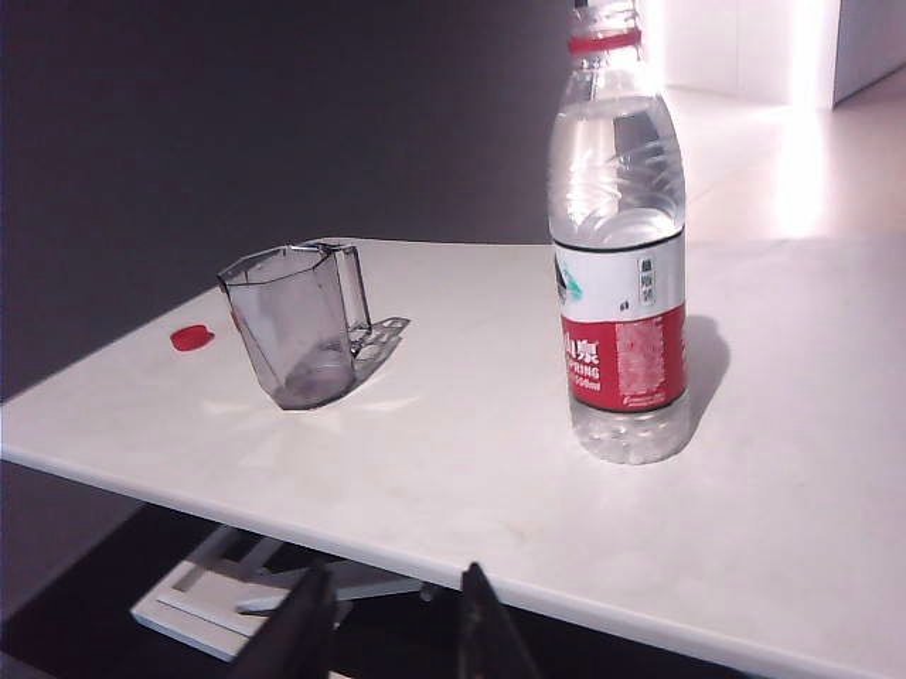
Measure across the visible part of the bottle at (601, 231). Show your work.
Actual size: about 6.1 cm
Edge pixels: (550, 233), (682, 229)
Size in the image = sqrt((682 - 550)^2 + (233 - 229)^2) = 132 px
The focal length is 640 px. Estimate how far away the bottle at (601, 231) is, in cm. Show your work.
Depth = focal length * actual size / size in the image = 640 * 6.1 / 132 = 29.6 cm
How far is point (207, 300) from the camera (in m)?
0.727
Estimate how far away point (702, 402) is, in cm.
39.5
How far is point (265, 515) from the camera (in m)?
0.367
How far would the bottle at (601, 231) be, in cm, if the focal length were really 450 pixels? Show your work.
Depth = focal length * actual size / size in the image = 450 * 6.1 / 132 = 20.8 cm
